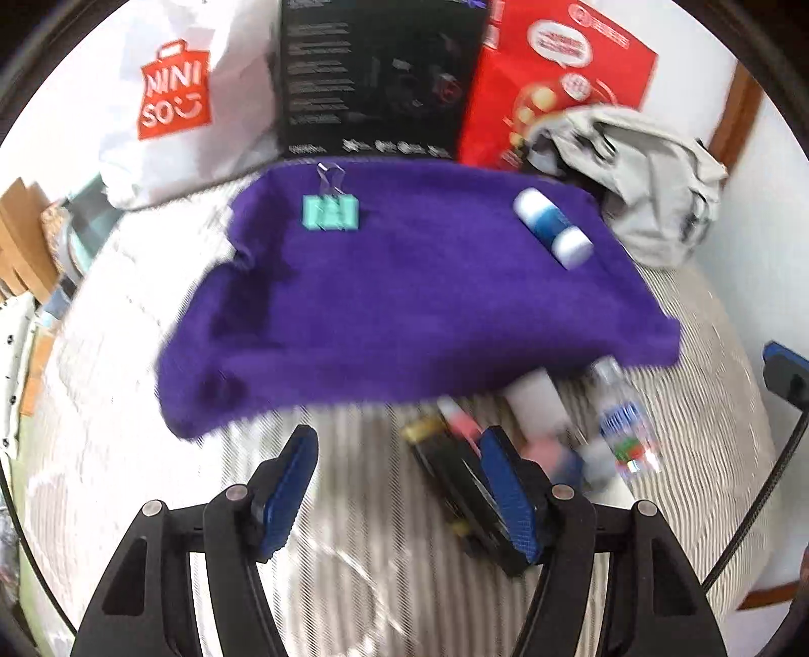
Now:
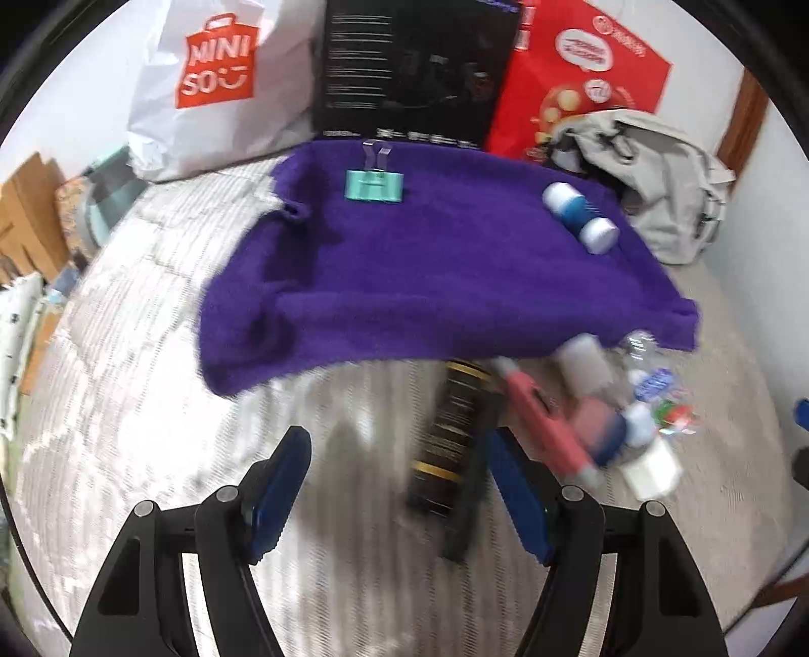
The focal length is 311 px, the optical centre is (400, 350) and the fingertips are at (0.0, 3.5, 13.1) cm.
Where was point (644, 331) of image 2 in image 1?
[613, 358]
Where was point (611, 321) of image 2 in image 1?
[581, 346]
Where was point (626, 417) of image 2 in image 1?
[582, 456]
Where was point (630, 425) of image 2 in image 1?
[586, 464]
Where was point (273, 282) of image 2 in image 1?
[222, 339]
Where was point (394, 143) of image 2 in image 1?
[354, 162]
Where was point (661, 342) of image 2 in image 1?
[638, 364]
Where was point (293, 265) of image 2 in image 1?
[244, 314]
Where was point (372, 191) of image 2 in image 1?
[329, 218]
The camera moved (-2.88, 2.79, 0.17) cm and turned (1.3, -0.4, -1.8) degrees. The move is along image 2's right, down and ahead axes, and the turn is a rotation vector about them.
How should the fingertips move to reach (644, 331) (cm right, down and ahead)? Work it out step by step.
Match in image 1: (613, 358)
Lens distortion: too large to triangulate
Depth ≈ 16.6 cm
Right of the camera ≈ 16.9 cm
Down from the camera ≈ -1.3 cm
From the fingertips = (right, down, depth) − fingertips = (16.9, -1.3, 16.6) − (0.0, 3.5, 13.1) = (16.9, -4.8, 3.5) cm
Between the fingers? no
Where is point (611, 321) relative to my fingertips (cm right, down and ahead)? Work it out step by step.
Match in image 1: (581, 346)
Lens distortion: too large to triangulate
Depth ≈ 15.9 cm
Right of the camera ≈ 13.0 cm
Down from the camera ≈ -1.8 cm
From the fingertips = (right, down, depth) − fingertips = (13.0, -1.8, 15.9) − (0.0, 3.5, 13.1) = (13.0, -5.3, 2.8) cm
Between the fingers? no
